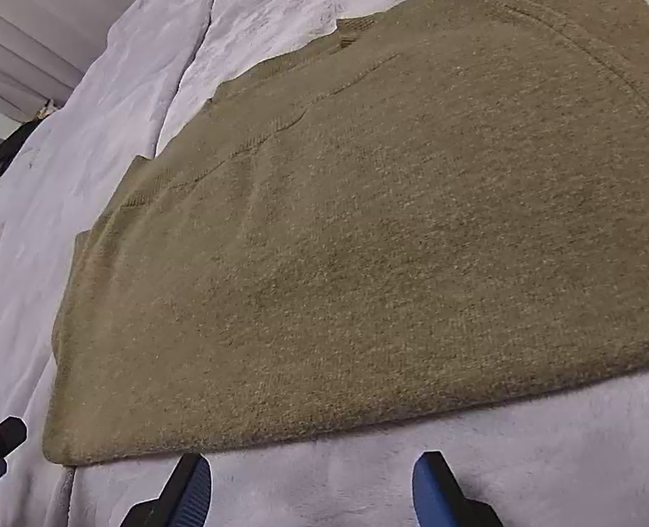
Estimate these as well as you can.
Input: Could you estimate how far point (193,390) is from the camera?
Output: 20.7 centimetres.
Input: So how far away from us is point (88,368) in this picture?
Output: 28.1 centimetres.
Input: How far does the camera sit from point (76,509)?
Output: 23.4 centimetres.
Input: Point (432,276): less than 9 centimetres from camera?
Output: Nope.
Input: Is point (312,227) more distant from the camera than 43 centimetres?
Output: Nope.
